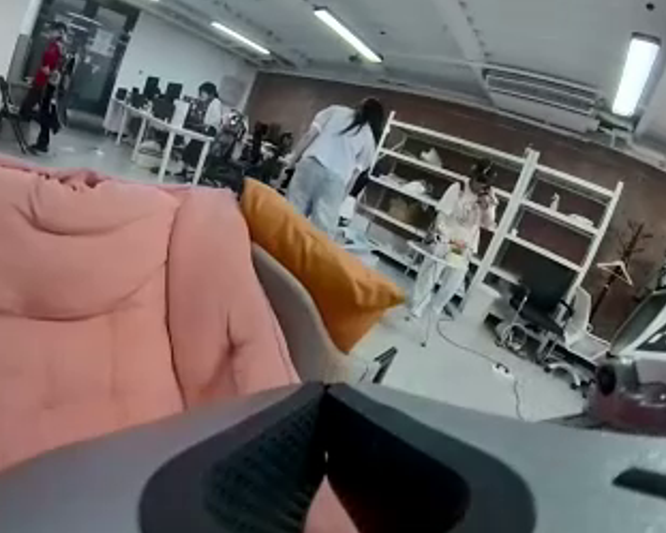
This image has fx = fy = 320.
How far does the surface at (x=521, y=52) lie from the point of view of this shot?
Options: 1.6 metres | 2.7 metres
2.7 metres
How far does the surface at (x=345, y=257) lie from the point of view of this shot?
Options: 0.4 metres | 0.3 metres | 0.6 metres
0.6 metres
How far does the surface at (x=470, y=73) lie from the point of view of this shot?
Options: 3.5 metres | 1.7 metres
3.5 metres
